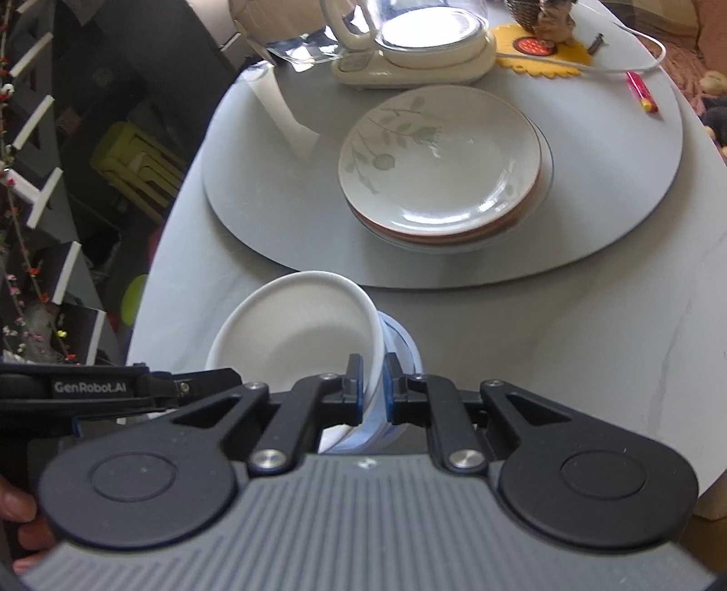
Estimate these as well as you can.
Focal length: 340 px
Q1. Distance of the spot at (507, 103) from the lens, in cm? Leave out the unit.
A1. 26.8

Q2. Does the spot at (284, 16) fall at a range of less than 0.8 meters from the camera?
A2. yes

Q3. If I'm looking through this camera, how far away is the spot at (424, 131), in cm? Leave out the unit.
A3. 32.0

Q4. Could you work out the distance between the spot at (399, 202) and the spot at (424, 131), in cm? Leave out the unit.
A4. 9.3

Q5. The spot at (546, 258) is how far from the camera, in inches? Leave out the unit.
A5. 10.3

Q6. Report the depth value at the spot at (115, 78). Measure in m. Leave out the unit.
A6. 1.407

